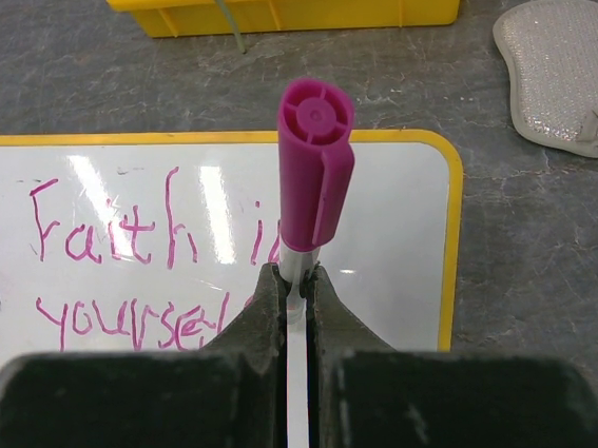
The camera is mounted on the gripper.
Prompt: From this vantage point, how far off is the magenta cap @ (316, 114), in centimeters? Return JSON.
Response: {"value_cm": 6.5}

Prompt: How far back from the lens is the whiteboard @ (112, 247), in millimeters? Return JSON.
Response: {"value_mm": 226}

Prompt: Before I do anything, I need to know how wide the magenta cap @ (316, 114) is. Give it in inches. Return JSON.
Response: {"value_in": 0.5}

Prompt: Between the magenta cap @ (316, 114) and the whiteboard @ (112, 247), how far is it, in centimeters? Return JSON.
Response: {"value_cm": 19.6}

